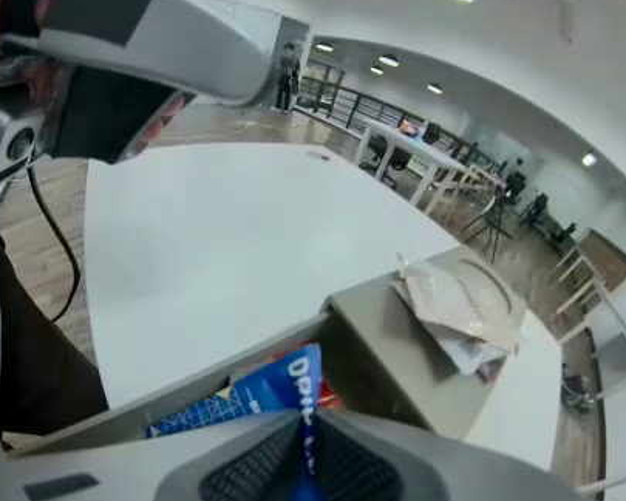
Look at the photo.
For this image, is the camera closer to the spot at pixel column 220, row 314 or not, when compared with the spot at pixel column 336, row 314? no
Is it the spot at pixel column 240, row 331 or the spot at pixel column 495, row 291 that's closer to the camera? spot at pixel column 240, row 331
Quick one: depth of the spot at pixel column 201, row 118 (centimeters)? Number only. 363.9
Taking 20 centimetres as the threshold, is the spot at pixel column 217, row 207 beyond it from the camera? yes
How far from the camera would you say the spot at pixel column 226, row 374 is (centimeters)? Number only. 11.3
